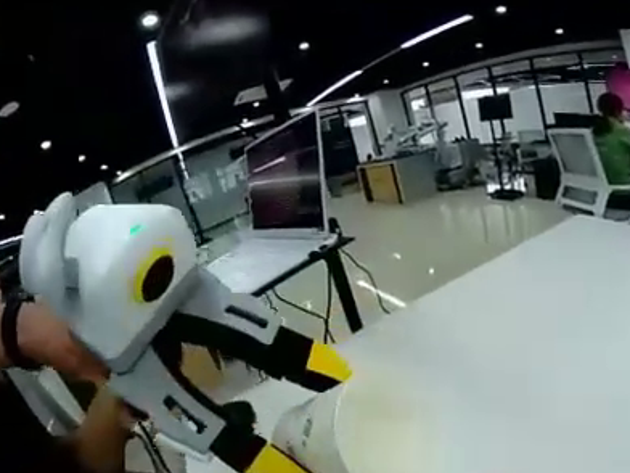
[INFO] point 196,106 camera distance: 4.87 metres
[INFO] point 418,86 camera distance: 5.64 metres
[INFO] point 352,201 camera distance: 6.04 metres
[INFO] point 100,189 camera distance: 5.20 metres
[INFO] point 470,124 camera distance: 5.05 metres
